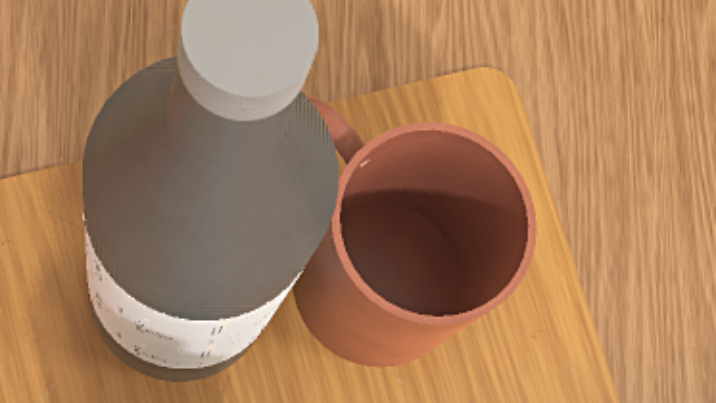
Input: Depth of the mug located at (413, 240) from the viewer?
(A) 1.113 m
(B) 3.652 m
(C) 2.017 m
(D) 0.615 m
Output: D
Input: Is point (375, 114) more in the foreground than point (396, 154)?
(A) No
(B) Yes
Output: A
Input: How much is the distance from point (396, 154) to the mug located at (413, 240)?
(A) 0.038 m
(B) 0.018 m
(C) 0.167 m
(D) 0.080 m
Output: D
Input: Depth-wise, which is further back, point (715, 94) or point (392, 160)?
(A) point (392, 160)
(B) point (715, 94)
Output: B
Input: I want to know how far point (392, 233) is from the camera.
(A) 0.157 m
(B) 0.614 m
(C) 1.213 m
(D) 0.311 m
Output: B
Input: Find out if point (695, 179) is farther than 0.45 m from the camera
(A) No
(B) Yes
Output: B
